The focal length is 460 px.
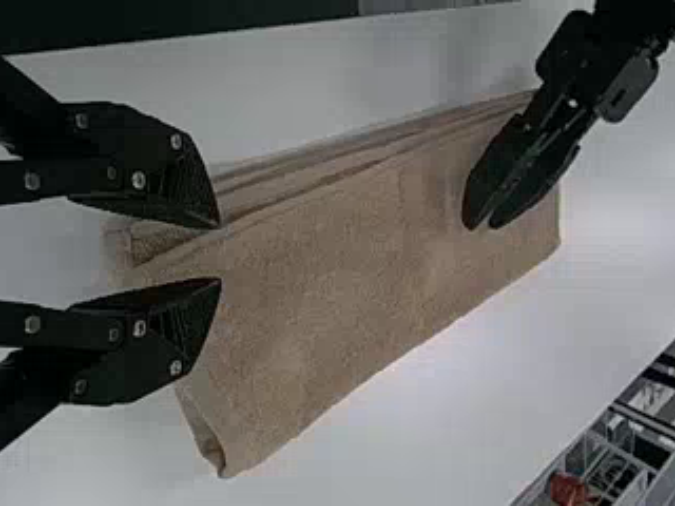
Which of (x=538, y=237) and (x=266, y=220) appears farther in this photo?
(x=538, y=237)

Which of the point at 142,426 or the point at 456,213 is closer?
the point at 142,426

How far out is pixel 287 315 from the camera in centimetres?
31.9

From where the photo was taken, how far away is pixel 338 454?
0.397 meters

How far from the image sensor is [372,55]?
32.8 cm

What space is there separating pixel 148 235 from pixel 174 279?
0.095 feet

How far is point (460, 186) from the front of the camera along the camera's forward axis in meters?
0.386

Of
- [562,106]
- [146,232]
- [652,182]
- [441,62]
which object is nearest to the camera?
[146,232]

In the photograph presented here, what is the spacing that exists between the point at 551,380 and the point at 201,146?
20.46 inches

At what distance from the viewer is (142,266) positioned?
27.1cm

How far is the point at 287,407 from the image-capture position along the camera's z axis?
12.71 inches

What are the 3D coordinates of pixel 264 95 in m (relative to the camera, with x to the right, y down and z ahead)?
(-0.045, -0.100, 0.294)

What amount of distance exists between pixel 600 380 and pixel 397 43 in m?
0.591

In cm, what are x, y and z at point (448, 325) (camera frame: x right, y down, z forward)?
(9.9, 6.5, 40.3)

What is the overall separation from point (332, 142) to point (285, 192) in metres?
0.056

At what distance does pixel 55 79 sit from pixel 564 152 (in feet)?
1.164

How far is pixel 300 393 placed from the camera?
0.329m

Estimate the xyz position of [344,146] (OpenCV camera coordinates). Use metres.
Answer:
(0.006, -0.076, 0.329)

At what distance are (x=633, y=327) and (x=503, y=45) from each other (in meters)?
0.530

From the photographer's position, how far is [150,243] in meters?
0.274

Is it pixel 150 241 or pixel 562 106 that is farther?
pixel 562 106

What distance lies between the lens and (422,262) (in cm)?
37.7

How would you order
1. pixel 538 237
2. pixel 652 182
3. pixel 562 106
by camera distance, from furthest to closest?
1. pixel 652 182
2. pixel 538 237
3. pixel 562 106
